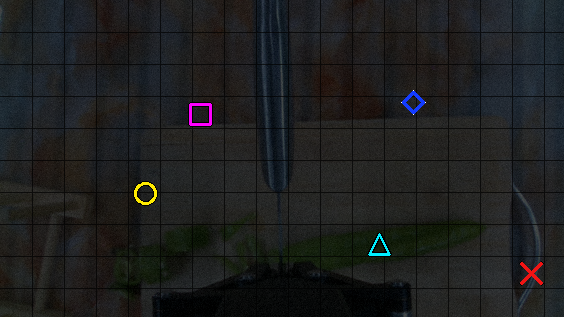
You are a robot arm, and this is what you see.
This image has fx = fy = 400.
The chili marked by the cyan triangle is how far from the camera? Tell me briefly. Estimated at 34.2 cm.
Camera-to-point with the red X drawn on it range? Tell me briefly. 36.3 cm or so.
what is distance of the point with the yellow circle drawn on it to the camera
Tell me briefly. Close to 37.0 cm.
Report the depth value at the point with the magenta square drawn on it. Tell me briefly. Around 39.1 cm.
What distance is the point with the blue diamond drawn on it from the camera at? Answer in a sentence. The point with the blue diamond drawn on it sits about 38.3 cm away.
